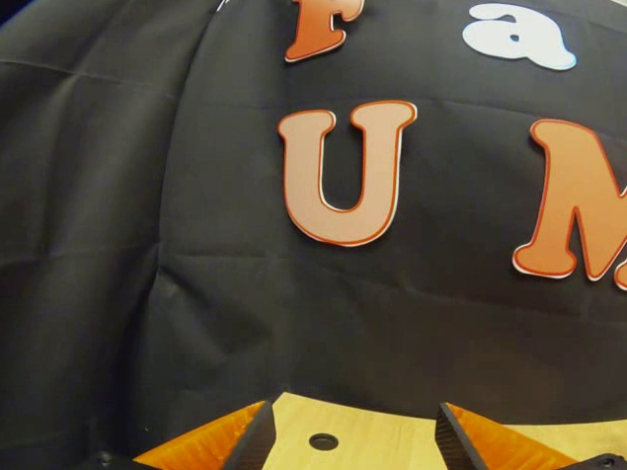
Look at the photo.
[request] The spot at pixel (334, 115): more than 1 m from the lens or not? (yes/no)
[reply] no
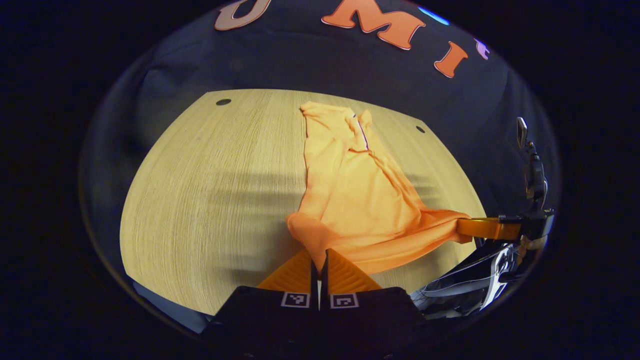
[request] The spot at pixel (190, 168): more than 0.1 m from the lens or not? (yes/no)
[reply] yes
